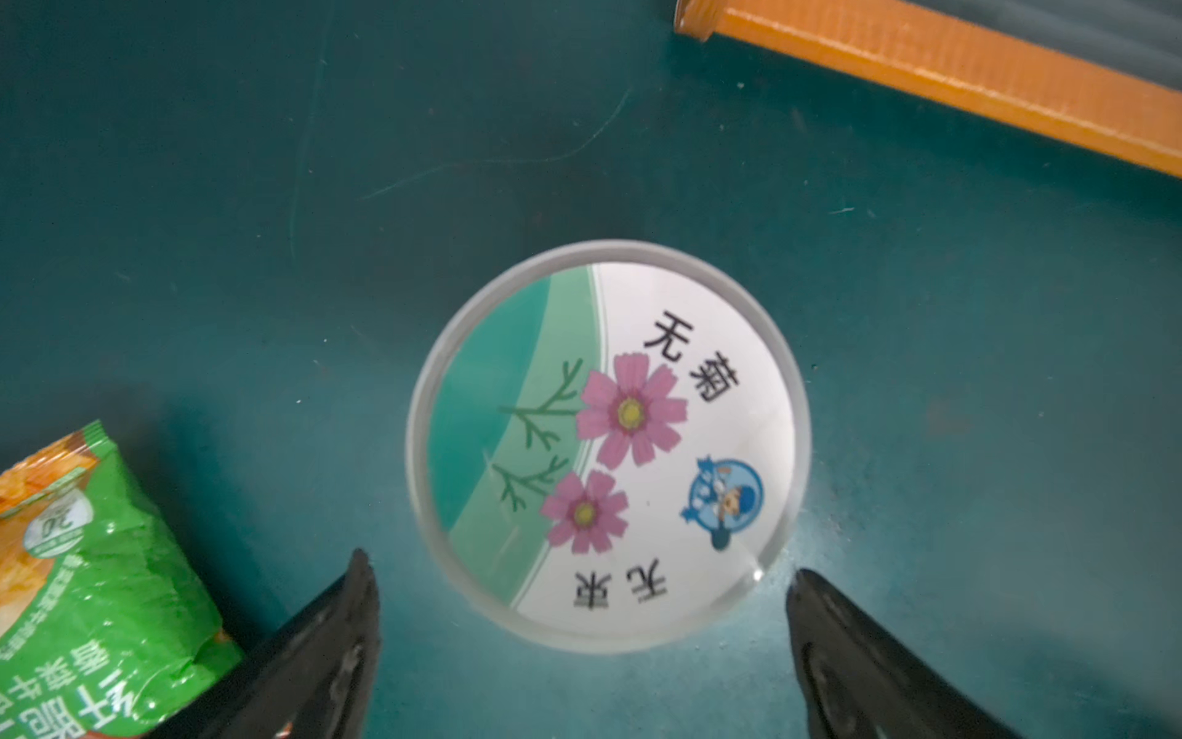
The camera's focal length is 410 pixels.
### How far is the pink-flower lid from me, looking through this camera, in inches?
About 3.3 in.

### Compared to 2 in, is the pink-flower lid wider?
yes

